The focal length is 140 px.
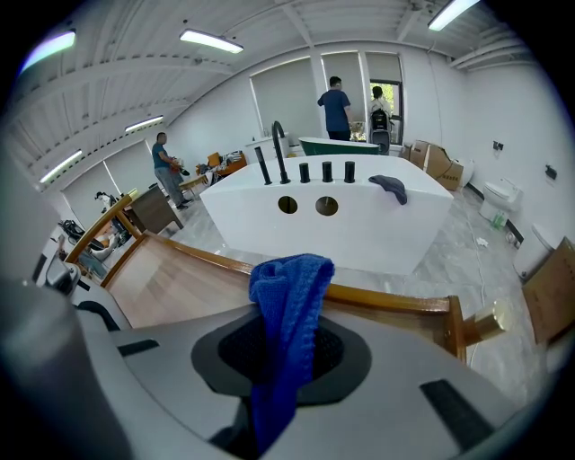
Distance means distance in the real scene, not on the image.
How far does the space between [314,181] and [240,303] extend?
620mm

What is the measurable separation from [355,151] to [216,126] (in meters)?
3.915

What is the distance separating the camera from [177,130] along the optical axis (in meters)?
3.315

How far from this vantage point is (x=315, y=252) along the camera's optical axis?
0.880 meters

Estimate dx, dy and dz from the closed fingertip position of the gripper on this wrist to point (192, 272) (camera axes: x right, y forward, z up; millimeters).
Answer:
(-122, 62, 4)

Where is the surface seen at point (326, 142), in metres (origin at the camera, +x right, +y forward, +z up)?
(0.642, 1.782, 1.458)

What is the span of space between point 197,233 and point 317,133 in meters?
3.383

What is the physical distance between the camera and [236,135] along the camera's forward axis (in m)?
3.200

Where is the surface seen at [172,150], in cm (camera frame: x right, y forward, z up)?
(-439.8, 389.6, 343.9)

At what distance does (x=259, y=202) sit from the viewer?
76.9 cm

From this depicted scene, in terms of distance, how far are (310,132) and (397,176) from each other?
325.5cm

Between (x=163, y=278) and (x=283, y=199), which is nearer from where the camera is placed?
(x=163, y=278)

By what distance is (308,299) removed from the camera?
0.073 meters

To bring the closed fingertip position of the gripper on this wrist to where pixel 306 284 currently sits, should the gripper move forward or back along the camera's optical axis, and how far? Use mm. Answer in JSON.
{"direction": "back", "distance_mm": 30}

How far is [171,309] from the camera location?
132 mm

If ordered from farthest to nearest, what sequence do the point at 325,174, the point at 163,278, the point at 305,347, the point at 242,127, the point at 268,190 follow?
1. the point at 242,127
2. the point at 268,190
3. the point at 325,174
4. the point at 163,278
5. the point at 305,347

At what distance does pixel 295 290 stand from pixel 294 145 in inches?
155.10

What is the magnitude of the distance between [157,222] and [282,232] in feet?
6.152

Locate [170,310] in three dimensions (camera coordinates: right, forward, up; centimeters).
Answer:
(-14.5, 13.1, -9.2)

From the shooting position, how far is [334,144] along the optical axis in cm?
168.2

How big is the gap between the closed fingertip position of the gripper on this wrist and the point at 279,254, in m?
0.933

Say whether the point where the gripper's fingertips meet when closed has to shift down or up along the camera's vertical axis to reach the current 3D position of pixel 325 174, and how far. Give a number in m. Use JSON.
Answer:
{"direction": "up", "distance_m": 0.336}

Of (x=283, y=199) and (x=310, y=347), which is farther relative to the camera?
(x=283, y=199)

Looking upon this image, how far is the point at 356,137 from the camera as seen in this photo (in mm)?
2633

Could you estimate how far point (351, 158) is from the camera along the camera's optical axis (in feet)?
2.841

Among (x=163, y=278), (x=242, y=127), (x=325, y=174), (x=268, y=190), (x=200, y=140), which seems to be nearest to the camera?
(x=163, y=278)

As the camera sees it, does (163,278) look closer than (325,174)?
Yes
